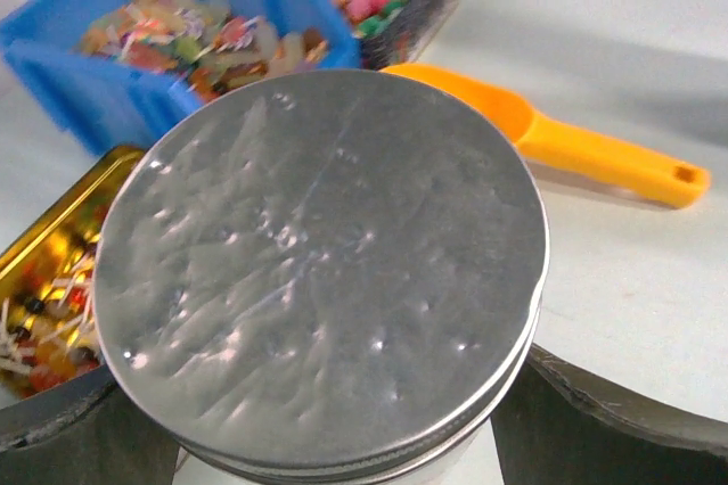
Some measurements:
[request] how wide is the round silver lid, more than 13 cm? Return a boolean.
[reply] false
[request] The orange scoop at (564, 147) and the blue bin at (119, 105): distance?
[reply] 30.0 cm
[request] Distance of the round silver lid from the lens?
[reply] 8.0 cm
